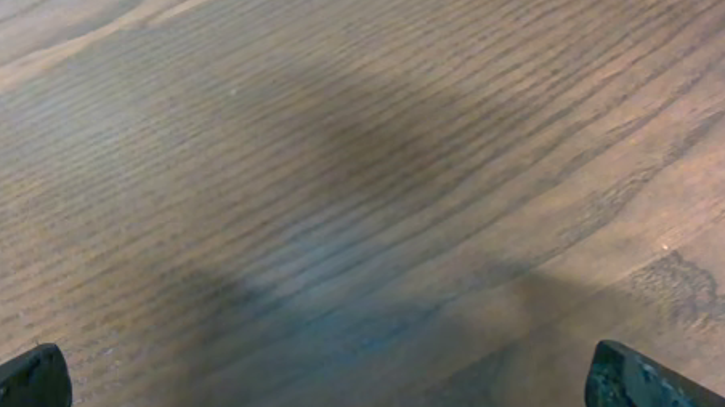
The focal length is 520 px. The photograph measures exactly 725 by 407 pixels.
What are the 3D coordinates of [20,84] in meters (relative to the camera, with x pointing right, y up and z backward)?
(-0.145, 0.051, -0.207)

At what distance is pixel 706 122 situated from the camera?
0.171m

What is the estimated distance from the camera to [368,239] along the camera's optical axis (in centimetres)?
16.1

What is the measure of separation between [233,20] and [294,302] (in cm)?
12.7

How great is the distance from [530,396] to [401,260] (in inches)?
1.94

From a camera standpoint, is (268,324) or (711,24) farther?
(711,24)

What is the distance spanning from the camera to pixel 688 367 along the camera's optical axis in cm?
13.7

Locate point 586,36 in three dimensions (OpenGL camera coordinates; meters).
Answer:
(0.080, 0.060, -0.192)

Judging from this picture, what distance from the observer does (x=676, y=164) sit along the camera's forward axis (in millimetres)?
165

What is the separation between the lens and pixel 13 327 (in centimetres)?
15.5

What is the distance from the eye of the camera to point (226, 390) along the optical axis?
0.142m

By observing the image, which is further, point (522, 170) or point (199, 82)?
point (199, 82)

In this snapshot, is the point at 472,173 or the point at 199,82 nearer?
the point at 472,173

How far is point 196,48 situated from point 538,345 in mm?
166

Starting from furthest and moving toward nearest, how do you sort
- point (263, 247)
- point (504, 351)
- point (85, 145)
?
point (85, 145)
point (263, 247)
point (504, 351)

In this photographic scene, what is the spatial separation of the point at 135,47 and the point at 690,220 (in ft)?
0.686

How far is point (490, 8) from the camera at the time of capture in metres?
0.203

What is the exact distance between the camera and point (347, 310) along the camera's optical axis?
0.151m

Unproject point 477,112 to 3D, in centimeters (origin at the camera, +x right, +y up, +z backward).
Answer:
(3.8, 3.1, -18.0)

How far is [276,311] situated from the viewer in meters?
0.152

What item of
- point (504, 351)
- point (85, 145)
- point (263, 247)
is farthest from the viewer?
point (85, 145)

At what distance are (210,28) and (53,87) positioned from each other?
0.228 ft
